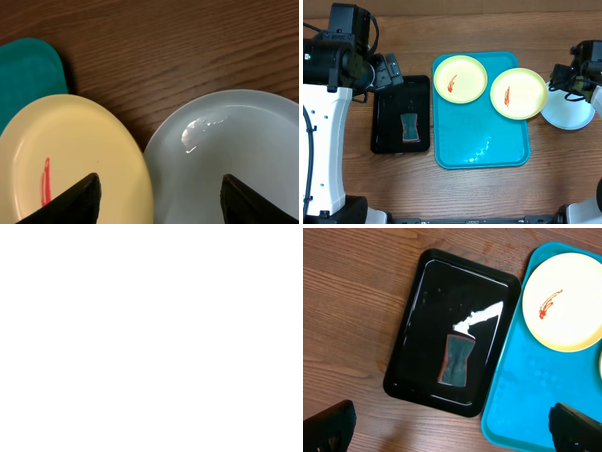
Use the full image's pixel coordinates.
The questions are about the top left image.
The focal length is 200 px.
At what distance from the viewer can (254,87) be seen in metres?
0.190

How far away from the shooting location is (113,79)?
0.223 m

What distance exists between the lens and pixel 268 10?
0.631 feet

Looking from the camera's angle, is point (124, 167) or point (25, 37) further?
point (25, 37)

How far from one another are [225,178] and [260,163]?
0.115 meters

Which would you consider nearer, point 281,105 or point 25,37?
point 281,105

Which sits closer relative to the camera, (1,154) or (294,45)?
(294,45)

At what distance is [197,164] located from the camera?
19.0 centimetres

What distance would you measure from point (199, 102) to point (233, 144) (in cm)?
5.1

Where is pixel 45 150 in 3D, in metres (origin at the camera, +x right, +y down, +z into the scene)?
(-0.109, 0.041, 0.218)

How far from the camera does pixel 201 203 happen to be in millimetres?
189

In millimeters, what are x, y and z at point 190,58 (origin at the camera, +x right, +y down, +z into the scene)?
(43, -56, 207)

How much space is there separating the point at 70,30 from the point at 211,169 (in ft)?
0.717

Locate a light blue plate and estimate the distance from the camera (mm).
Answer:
(254, 149), 179 mm

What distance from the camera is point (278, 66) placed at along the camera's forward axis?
0.611ft

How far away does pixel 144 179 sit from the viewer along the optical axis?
0.187m

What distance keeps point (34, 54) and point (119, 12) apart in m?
0.113

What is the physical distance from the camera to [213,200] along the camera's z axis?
0.612 feet
